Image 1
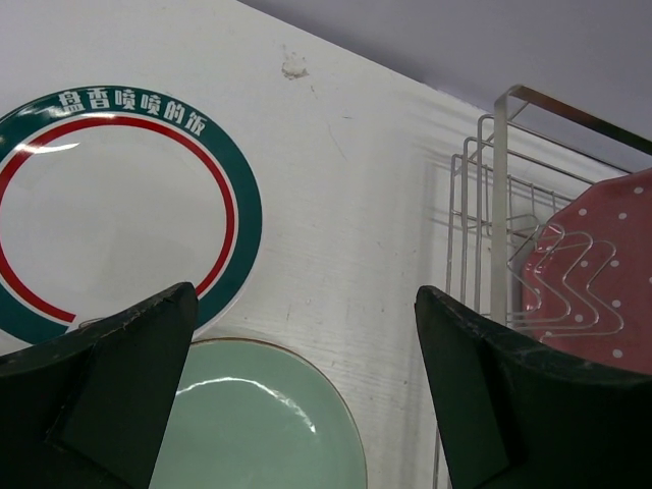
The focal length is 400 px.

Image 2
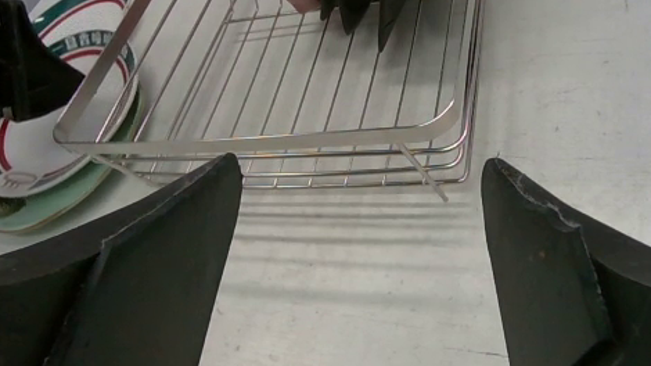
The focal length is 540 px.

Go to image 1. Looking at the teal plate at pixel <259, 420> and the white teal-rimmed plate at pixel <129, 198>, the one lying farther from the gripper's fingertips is the white teal-rimmed plate.
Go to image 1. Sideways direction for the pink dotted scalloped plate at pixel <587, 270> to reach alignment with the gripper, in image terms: left.
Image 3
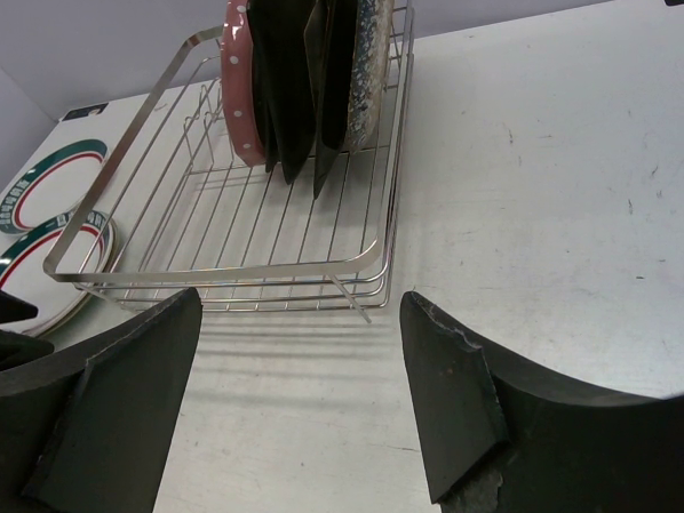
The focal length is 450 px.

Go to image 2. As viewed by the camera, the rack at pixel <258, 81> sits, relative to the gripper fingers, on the left.
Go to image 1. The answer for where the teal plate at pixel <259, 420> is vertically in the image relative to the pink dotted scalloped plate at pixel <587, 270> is down.
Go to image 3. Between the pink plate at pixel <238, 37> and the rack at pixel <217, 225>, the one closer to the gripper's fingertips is the pink plate.
